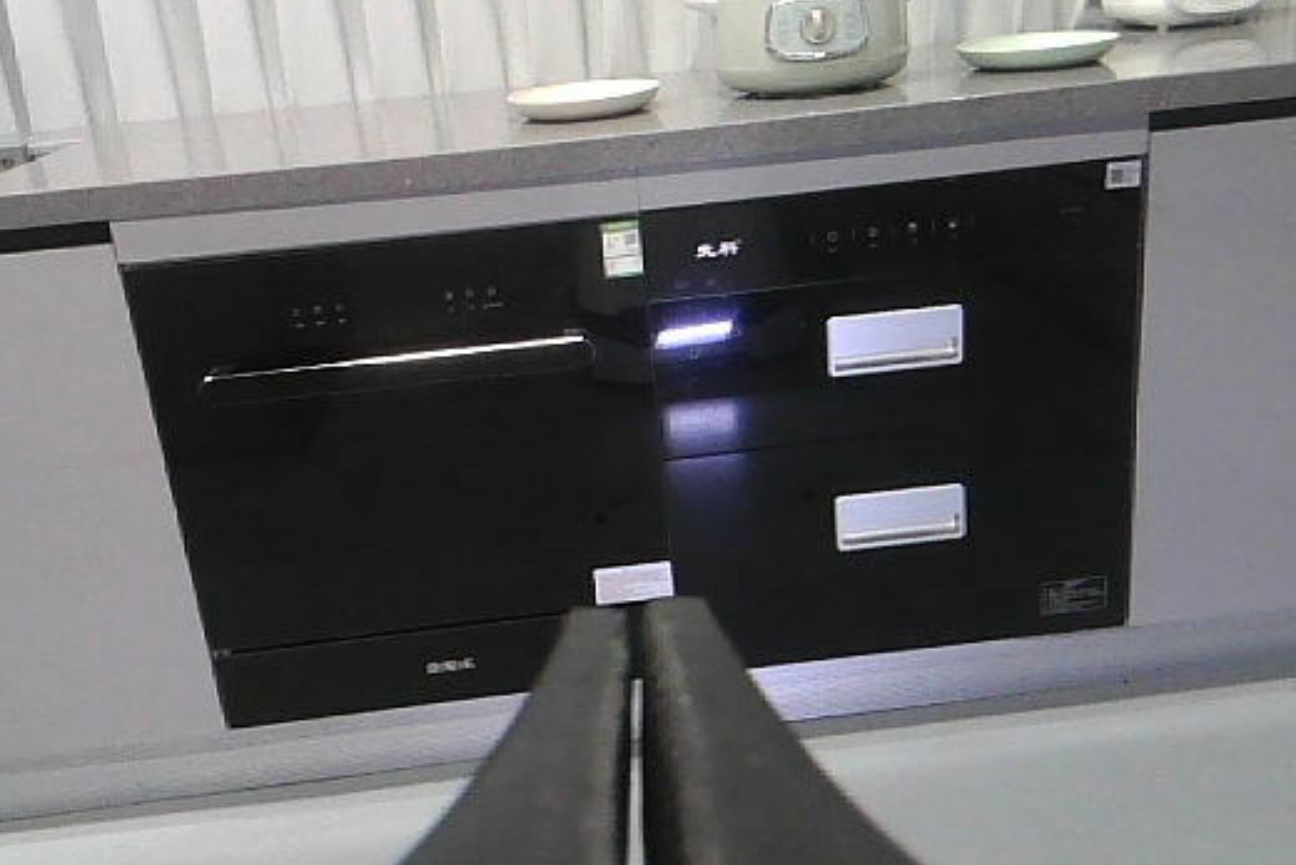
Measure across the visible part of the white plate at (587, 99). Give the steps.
Physical span ~ 16.9 cm
Endpoints: (515, 107), (653, 93)
Span in pixels = sqrt((653 - 515)**2 + (107 - 93)**2) = 139 px
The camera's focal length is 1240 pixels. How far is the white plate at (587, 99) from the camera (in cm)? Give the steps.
Depth = focal length * physical span / span in pixels = 1240 * 16.9 / 139 = 150.8 cm
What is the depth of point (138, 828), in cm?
159.8
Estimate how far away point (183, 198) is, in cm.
136.6
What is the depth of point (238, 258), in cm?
139.3
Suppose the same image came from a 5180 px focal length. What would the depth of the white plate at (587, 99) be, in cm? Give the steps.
Depth = focal length * physical span / span in pixels = 5180 * 16.9 / 139 = 629.8 cm
